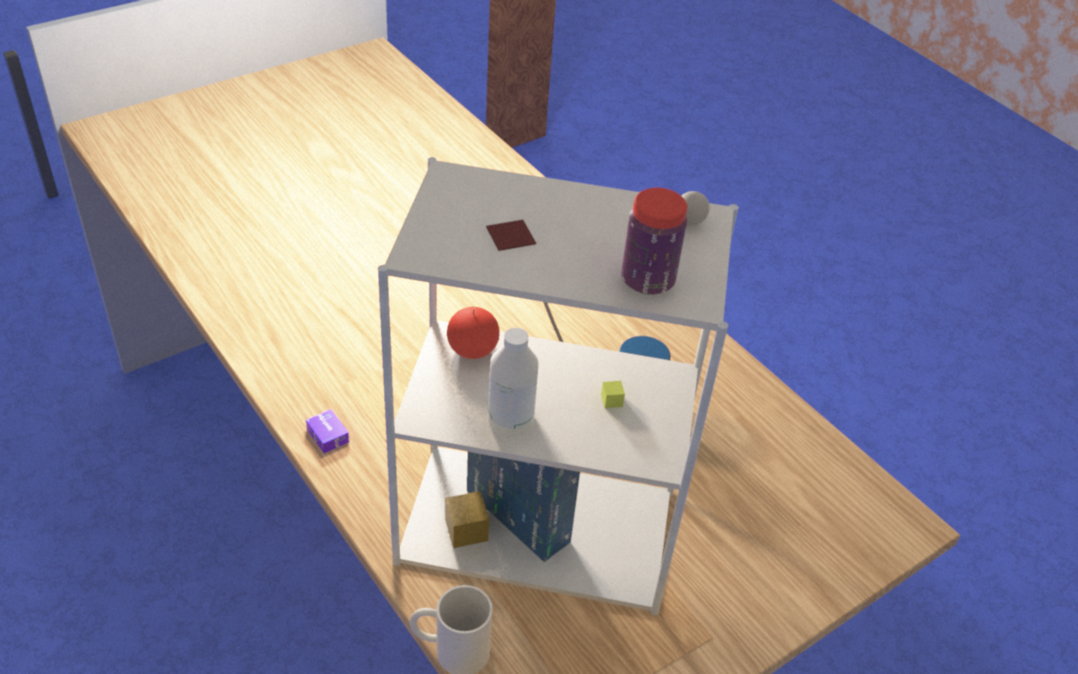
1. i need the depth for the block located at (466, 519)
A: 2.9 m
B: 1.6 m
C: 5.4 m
B
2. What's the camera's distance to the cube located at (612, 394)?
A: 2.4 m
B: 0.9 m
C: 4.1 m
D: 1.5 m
D
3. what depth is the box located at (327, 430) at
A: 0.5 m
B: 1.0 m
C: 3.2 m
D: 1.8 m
D
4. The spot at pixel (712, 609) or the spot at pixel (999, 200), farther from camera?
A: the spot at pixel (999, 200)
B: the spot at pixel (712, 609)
A
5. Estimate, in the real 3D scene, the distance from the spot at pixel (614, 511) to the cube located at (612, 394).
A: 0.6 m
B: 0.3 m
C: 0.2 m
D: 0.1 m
B
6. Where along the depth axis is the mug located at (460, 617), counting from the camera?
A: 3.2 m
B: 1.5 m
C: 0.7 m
B
